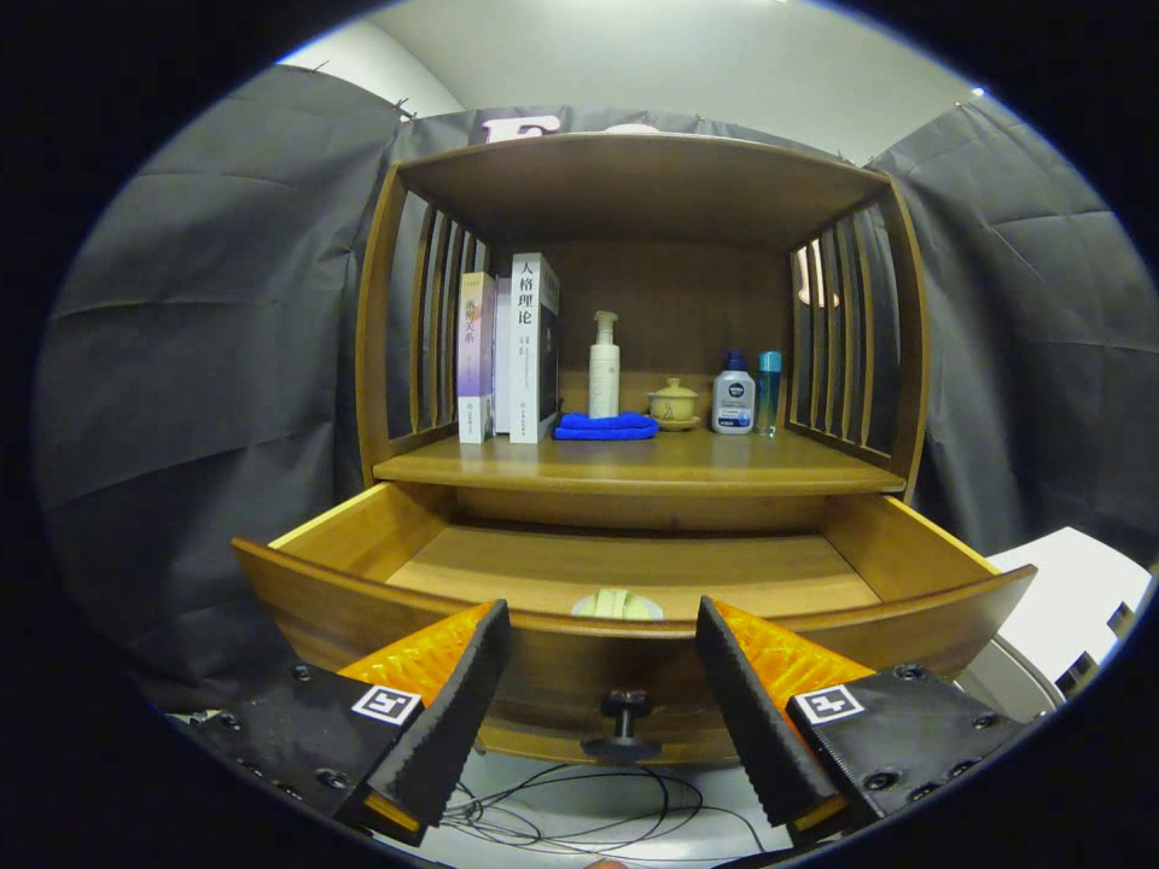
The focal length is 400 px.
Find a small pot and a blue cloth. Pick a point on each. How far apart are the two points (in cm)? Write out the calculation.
Small pot: at (675, 400), depth ≈ 55.9 cm
Blue cloth: at (632, 426), depth ≈ 51.1 cm
Offset in the image plane ≈ 8.1 cm
Depth offset = 55.9 - 51.1 = 4.8 cm
Straight-line distance = sqrt(offset in the image plane^2 + depth offset^2) = sqrt(8.1^2 + 4.8^2) = 9.4 cm
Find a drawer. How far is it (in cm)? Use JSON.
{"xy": [851, 571], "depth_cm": 35.3}
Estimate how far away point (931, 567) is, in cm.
22.8
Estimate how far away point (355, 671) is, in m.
0.075
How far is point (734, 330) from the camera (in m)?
0.624
